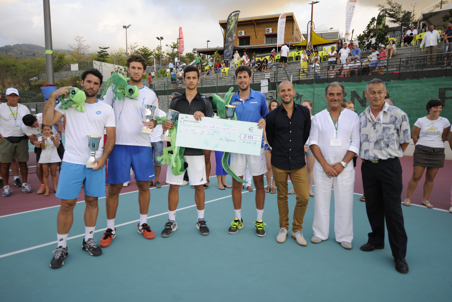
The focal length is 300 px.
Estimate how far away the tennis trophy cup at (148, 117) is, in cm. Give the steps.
Edge pixels: (149, 104), (145, 133)
Physical size ≈ 29.8 cm
Apparent size = √((149 − 145)² + (133 − 104)²) = 29 px
Distance = focal length × physical size ÷ apparent size = 300 × 29.8 ÷ 29 = 308.3 cm
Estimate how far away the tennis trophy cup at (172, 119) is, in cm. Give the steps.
Edge pixels: (174, 110), (165, 141)
Physical size ≈ 35.4 cm
Apparent size = √((174 − 165)² + (141 − 110)²) = 32 px
Distance = focal length × physical size ÷ apparent size = 300 × 35.4 ÷ 32 = 331.9 cm
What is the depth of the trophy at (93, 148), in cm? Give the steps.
Edge pixels: (94, 135), (92, 168)
Physical size ≈ 29.4 cm
Apparent size = √((94 − 92)² + (168 − 135)²) = 33 px
Distance = focal length × physical size ÷ apparent size = 300 × 29.4 ÷ 33 = 267.3 cm
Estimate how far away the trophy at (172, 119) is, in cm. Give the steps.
Edge pixels: (174, 110), (165, 140)
Physical size ≈ 35.5 cm
Apparent size = √((174 − 165)² + (140 − 110)²) = 31 px
Distance = focal length × physical size ÷ apparent size = 300 × 35.5 ÷ 31 = 343.5 cm
